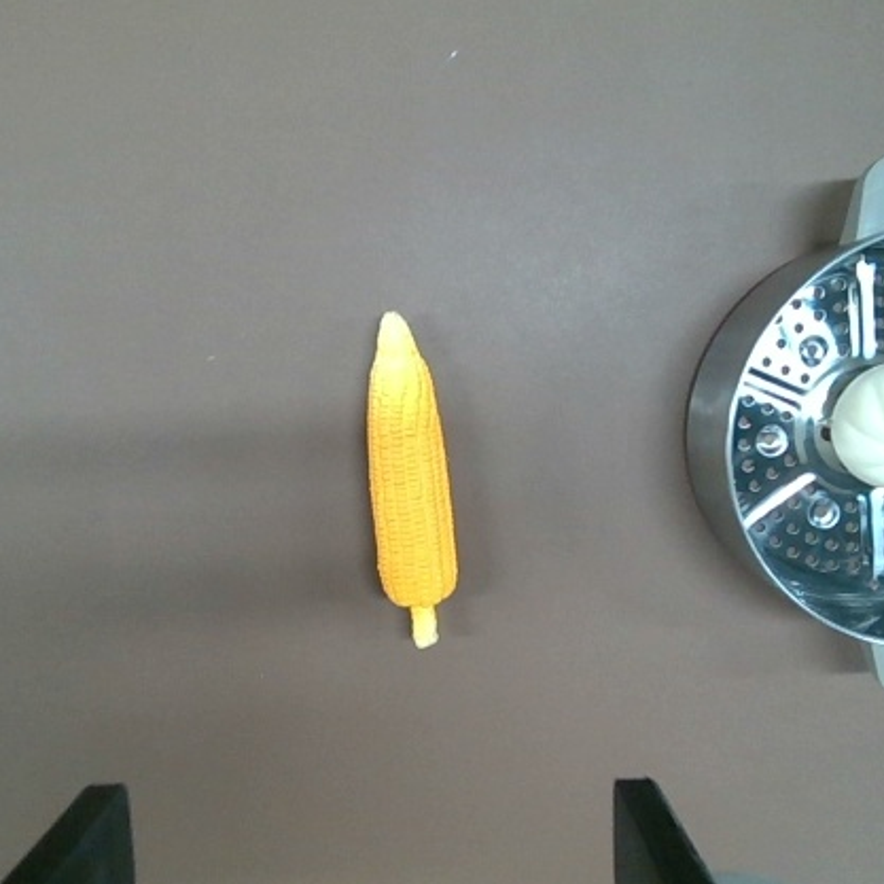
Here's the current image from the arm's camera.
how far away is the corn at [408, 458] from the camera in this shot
49.1 centimetres
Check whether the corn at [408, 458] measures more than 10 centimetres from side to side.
no
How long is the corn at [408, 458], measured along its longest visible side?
21.1 centimetres
